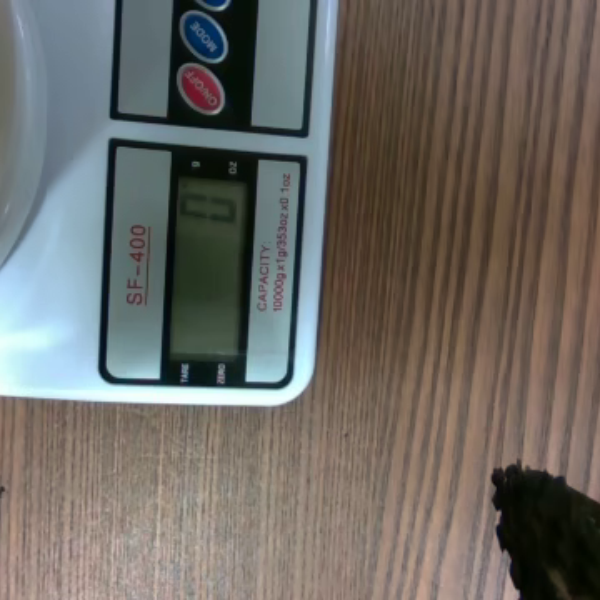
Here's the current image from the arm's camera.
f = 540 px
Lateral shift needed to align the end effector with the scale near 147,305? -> 1.2 inches to the left
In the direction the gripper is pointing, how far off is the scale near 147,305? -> 2.6 inches
